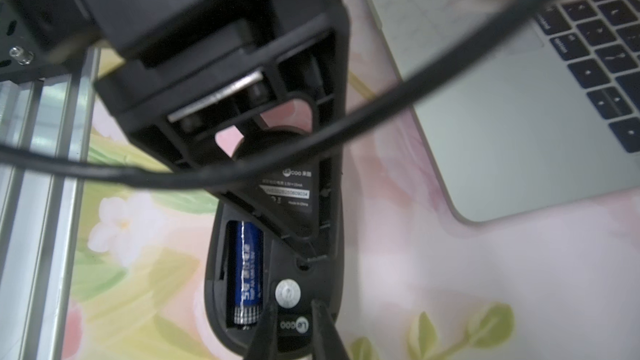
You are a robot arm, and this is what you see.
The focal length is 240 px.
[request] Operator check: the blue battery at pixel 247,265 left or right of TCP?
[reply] Left
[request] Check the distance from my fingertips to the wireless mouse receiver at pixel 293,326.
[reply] 5 millimeters
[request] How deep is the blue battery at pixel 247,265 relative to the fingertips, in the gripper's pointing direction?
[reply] 15 millimeters
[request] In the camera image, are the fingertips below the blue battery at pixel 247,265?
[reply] Yes
